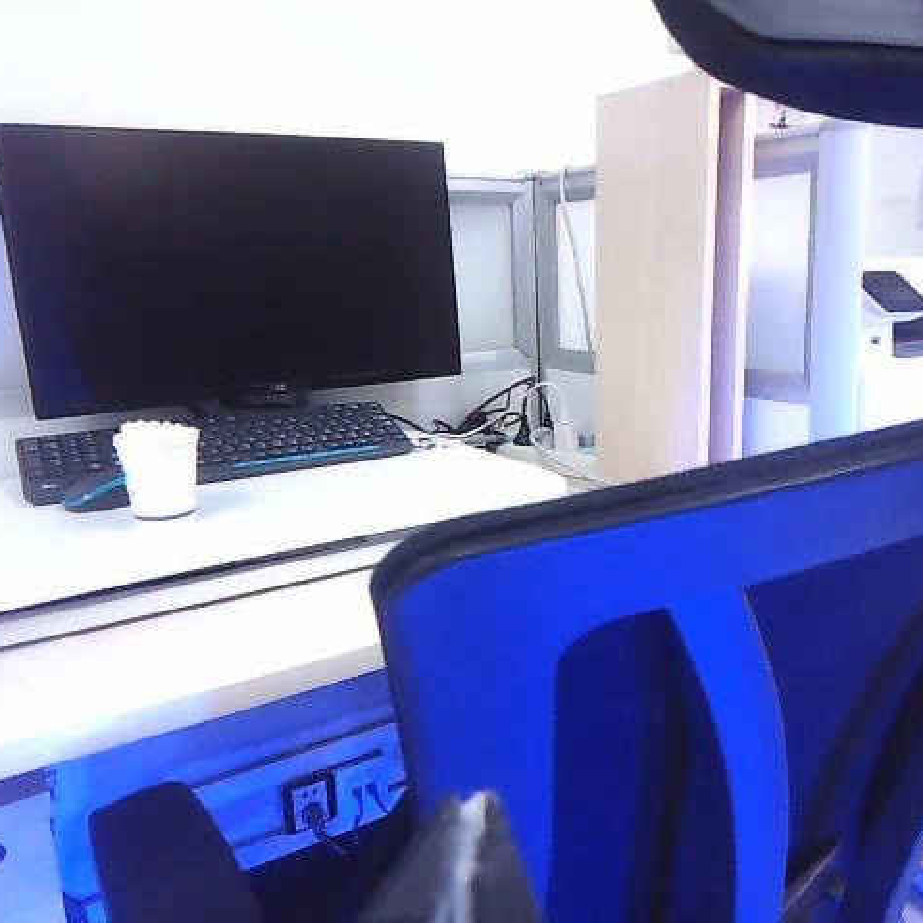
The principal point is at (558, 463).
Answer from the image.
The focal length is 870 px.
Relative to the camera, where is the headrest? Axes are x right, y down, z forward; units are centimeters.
(11.7, -13.6, 29.3)

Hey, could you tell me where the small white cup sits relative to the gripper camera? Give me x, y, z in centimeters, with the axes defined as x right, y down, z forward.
(-39.8, 0.6, 87.6)

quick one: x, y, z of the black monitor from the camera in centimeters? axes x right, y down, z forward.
(-44.6, -26.5, 115.0)

